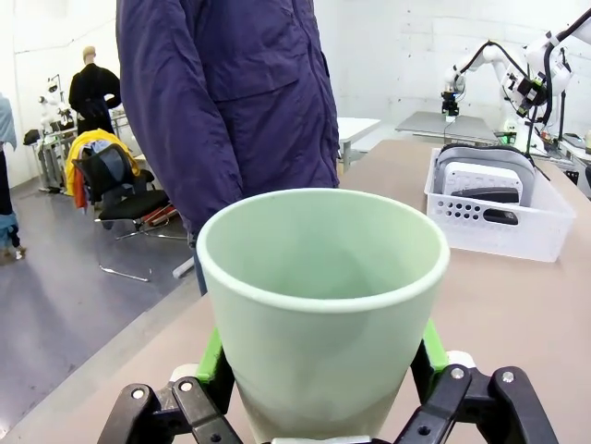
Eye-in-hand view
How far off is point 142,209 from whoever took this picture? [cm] 203.8
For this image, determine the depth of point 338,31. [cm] 316.3
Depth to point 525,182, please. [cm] 49.4
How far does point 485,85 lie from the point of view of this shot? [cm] 267.0
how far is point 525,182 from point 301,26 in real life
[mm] 484
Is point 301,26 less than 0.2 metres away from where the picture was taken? no
